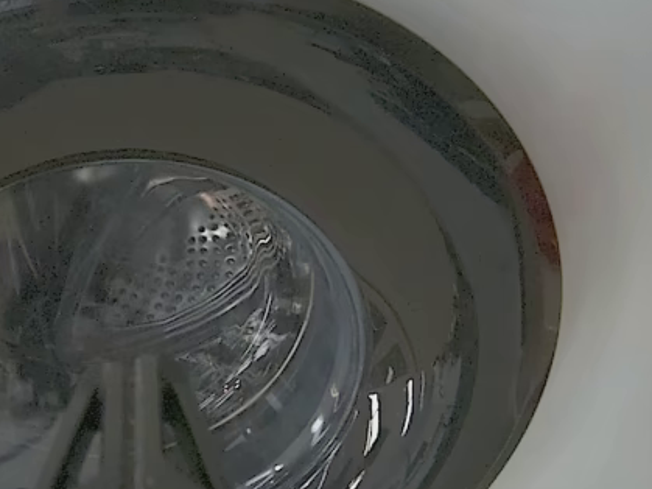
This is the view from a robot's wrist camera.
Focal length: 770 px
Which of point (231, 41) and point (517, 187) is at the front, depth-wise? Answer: Point (231, 41)
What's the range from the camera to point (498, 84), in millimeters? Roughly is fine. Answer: Around 410 mm
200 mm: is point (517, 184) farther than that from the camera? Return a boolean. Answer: True
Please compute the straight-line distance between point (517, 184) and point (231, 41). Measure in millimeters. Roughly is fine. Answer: Around 162 mm
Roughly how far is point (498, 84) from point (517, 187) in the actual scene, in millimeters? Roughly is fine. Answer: Around 52 mm
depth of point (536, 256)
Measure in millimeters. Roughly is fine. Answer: Around 432 mm
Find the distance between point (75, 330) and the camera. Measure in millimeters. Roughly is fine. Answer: Around 463 mm
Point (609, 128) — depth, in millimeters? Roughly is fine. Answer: Around 441 mm
